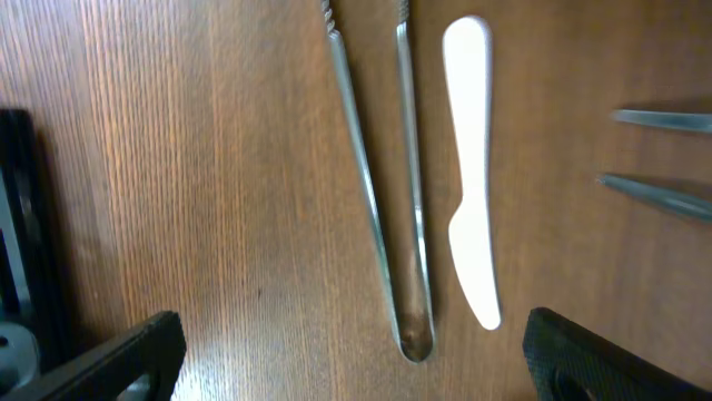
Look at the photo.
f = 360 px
After going 20 cm forward, am I still short of the slim metal utensil located at column 683, row 121? (yes/no) no
How far should you strafe to line up with the slim metal utensil located at column 683, row 121 in cm? Round it. Use a full sentence. Lining my fingers up with the slim metal utensil located at column 683, row 121 takes a sideways move of 19 cm right.
How much up-down offset separates the slim metal utensil located at column 683, row 121 from the TCP's approach line in the tool frame in cm? Round it. Use a full sentence. To bring the jaws onto the slim metal utensil located at column 683, row 121 vertically in the wrist view, the gripper should travel 2 cm up.
